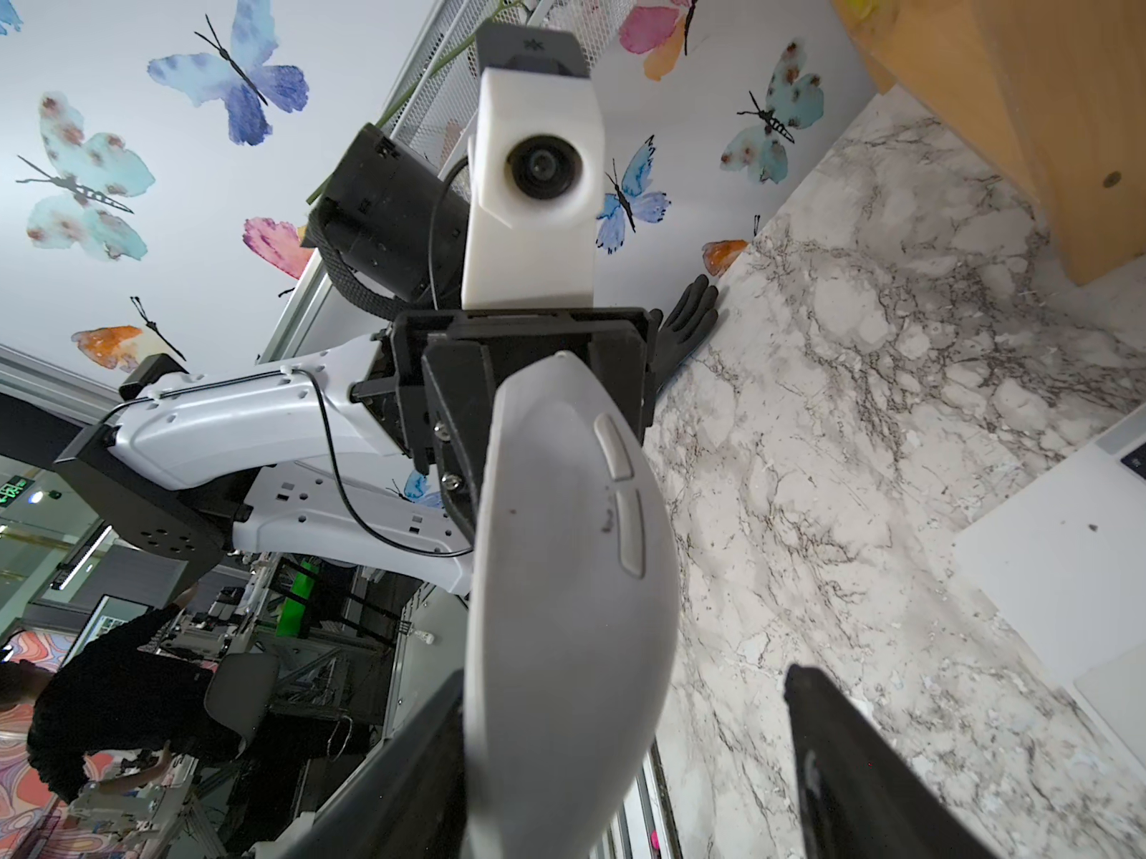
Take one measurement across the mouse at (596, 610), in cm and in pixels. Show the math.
Physical span ~ 3.6 cm
Edge pixels: (470, 601), (678, 617)
Span in pixels = sqrt((678 - 470)**2 + (617 - 601)**2) = 209 px
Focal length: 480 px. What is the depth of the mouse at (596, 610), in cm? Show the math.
Depth = focal length * physical span / span in pixels = 480 * 3.6 / 209 = 8.3 cm
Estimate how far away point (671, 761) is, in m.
0.40
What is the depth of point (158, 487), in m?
0.31
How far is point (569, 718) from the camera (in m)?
0.07
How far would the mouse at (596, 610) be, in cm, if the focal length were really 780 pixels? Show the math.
Depth = focal length * physical span / span in pixels = 780 * 3.6 / 209 = 13.4 cm
